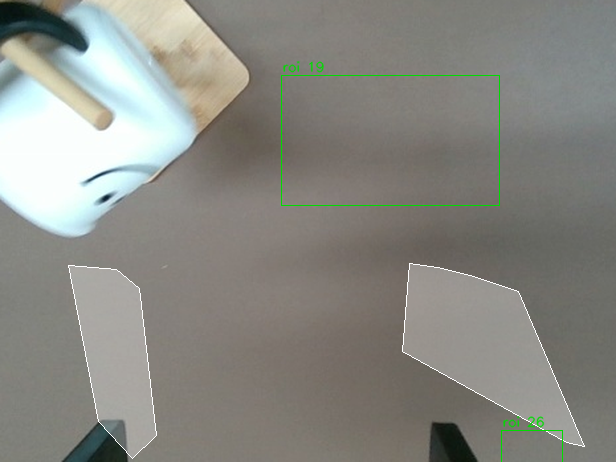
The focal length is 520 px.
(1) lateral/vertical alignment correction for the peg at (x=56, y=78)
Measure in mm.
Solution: left: 92, up: 129
